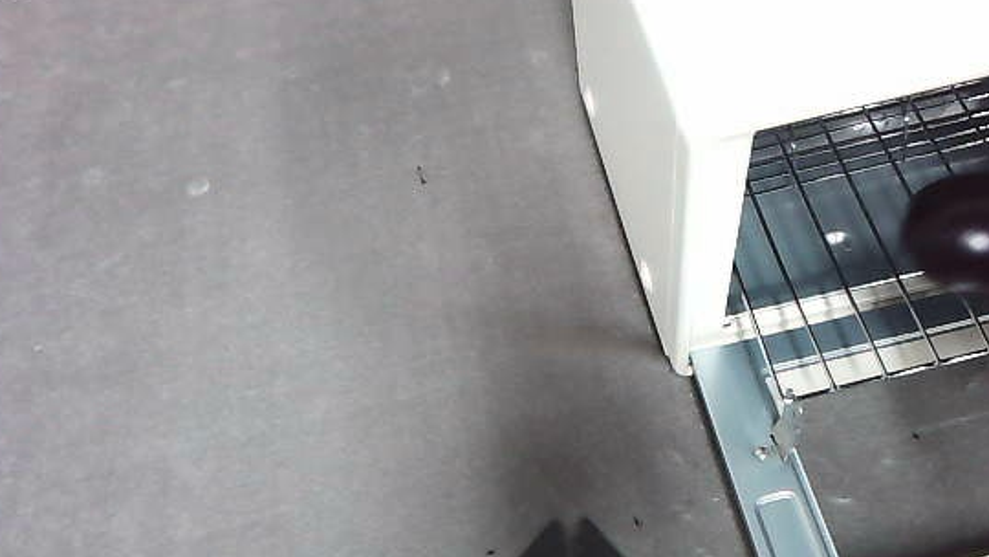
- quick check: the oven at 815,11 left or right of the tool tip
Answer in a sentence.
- Relative to my fingers, the oven at 815,11 is on my right.
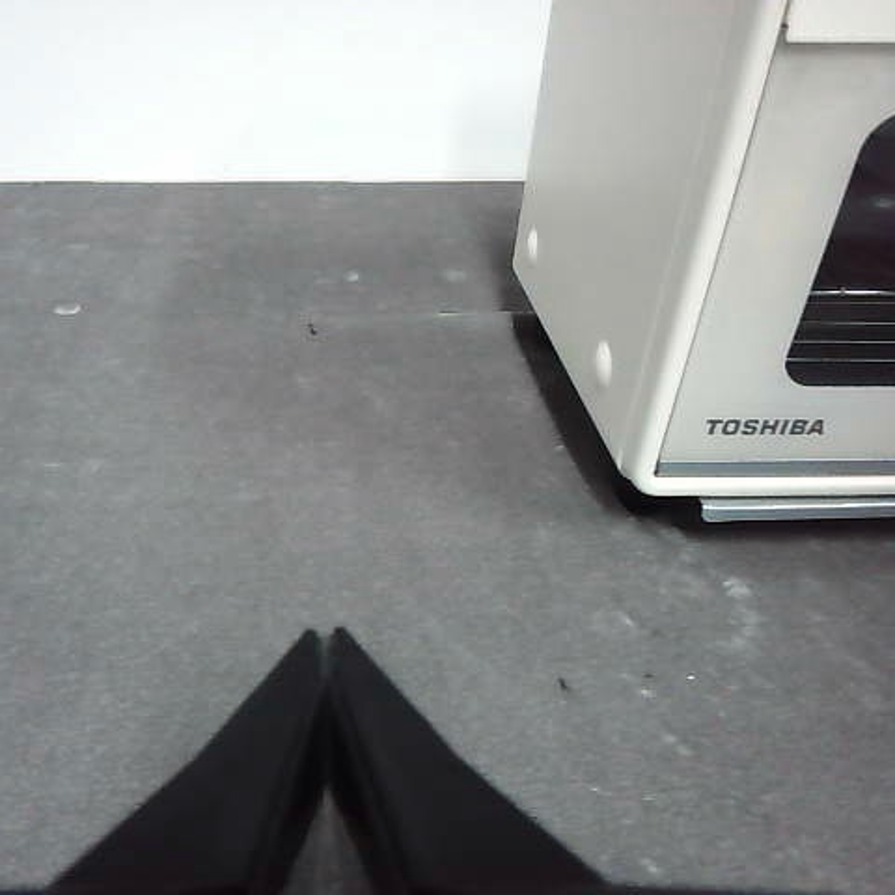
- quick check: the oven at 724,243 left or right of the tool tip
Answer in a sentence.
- Relative to my fingers, the oven at 724,243 is on my right.
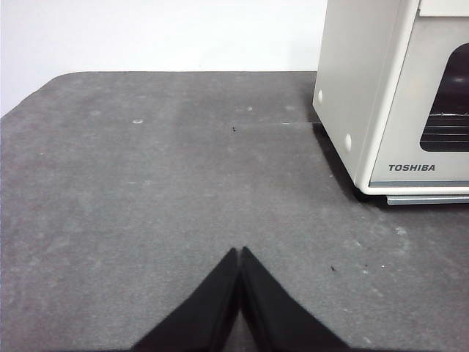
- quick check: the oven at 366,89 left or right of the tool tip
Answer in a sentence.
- Relative to my fingers, the oven at 366,89 is on my right.
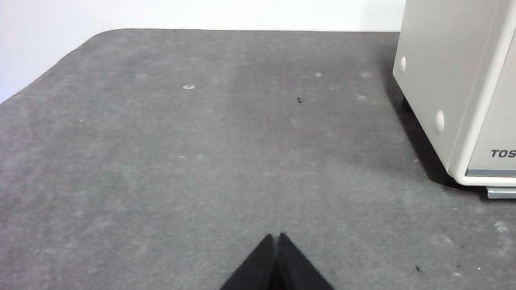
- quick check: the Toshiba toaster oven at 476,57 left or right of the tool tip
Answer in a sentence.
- Relative to my fingers, the Toshiba toaster oven at 476,57 is on my right.
